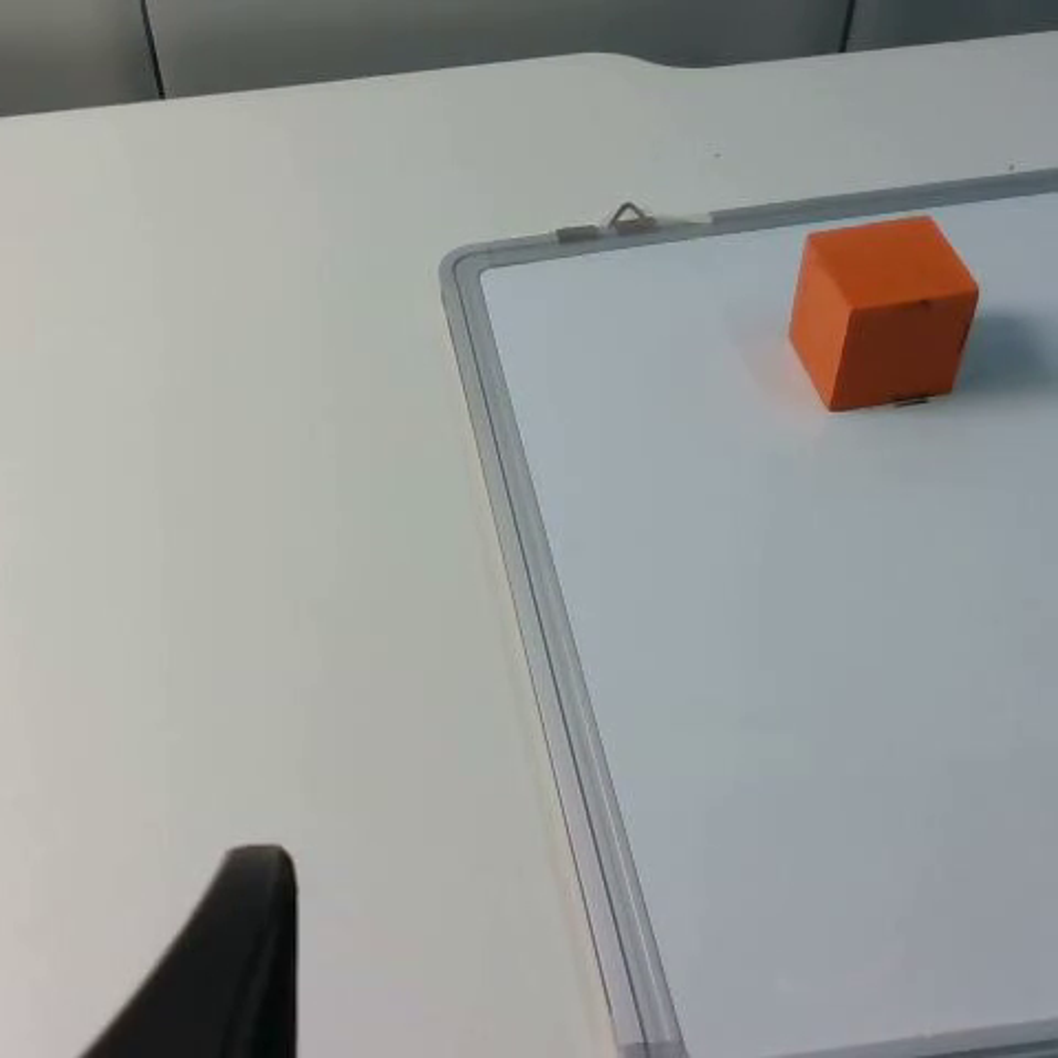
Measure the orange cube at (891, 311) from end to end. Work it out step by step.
True span ≈ 7.3 cm
Endpoints: (790, 327), (977, 299)
Apparent span = √((977 - 790)² + (327 - 299)²) = 189 px
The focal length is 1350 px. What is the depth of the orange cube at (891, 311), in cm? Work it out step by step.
Depth = focal length × true span / apparent span = 1350 × 7.3 / 189 = 52.1 cm
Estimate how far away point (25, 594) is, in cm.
51.1
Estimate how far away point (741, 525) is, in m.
0.50
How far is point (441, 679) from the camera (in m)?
0.47
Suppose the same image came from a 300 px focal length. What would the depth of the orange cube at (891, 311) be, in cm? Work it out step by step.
Depth = focal length × true span / apparent span = 300 × 7.3 / 189 = 11.6 cm
